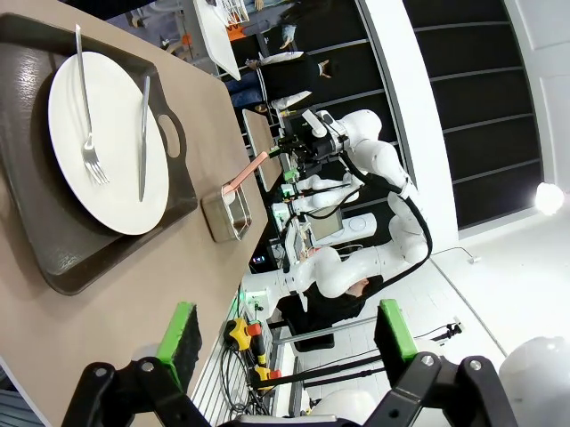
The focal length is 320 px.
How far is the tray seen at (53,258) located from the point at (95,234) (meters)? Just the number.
0.075
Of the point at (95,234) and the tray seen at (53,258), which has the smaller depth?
tray seen at (53,258)
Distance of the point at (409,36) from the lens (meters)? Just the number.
3.902
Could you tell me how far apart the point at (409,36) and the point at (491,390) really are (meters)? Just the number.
4.970
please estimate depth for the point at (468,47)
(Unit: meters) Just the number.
3.817
